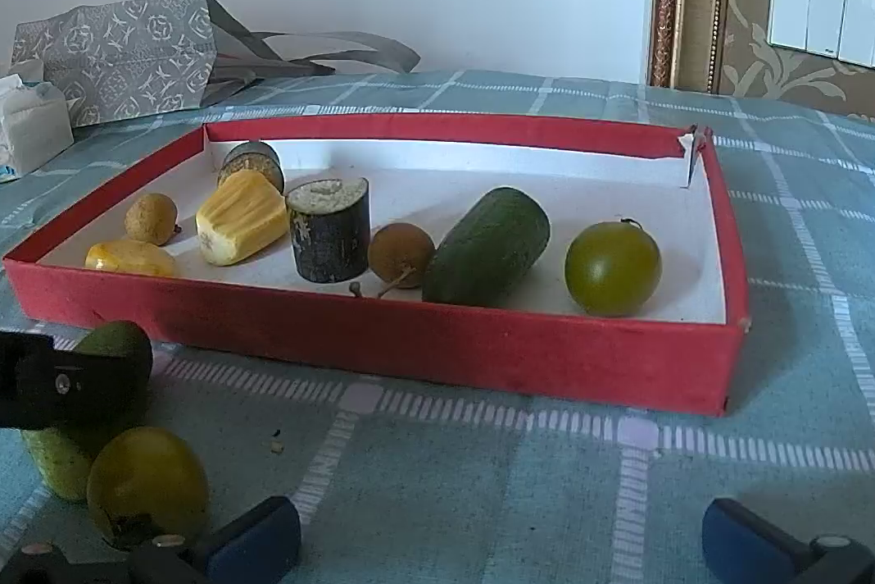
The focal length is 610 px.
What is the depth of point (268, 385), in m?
0.201
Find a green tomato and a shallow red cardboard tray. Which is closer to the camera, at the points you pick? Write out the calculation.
Green tomato: at (612, 260), depth ≈ 21.0 cm
Shallow red cardboard tray: at (576, 357), depth ≈ 17.8 cm
Compare the depths: 17.8 < 21.0
Closer: shallow red cardboard tray
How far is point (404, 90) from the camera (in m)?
0.524
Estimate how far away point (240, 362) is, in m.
0.209
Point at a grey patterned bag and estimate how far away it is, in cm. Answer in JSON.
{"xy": [166, 53], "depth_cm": 47.9}
